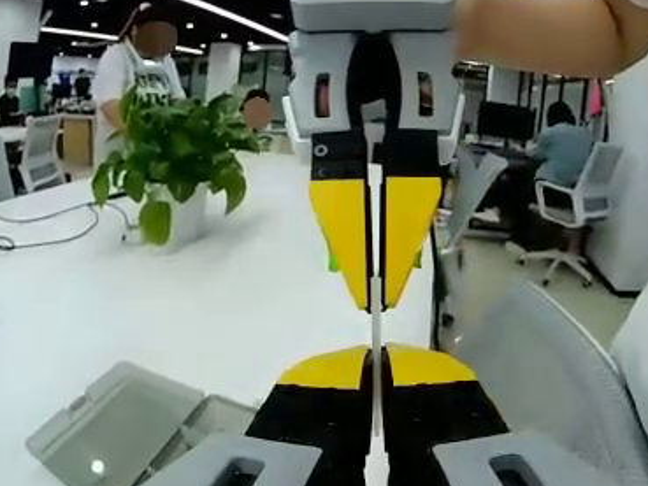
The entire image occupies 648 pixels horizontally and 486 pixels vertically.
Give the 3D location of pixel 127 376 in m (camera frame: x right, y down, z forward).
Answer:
(-0.207, 0.146, 0.332)

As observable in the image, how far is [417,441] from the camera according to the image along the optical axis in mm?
66

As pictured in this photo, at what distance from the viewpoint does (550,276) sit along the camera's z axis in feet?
7.299

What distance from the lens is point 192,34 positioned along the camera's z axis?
4763 millimetres

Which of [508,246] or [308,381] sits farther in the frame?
[508,246]

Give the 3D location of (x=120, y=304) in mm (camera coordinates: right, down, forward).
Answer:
(-307, 103, 494)

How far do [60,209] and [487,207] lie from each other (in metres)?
2.894

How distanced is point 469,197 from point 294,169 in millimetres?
747

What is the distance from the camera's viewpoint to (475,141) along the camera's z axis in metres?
3.248

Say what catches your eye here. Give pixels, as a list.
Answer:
- divider (374, 328)

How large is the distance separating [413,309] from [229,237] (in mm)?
424

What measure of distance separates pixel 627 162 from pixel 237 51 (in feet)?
16.811

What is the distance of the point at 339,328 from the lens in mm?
508

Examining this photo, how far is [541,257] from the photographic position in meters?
2.405

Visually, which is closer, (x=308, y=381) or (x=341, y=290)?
(x=308, y=381)

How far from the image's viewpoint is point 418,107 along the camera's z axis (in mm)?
140

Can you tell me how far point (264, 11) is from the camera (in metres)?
4.530

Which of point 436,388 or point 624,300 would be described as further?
point 624,300
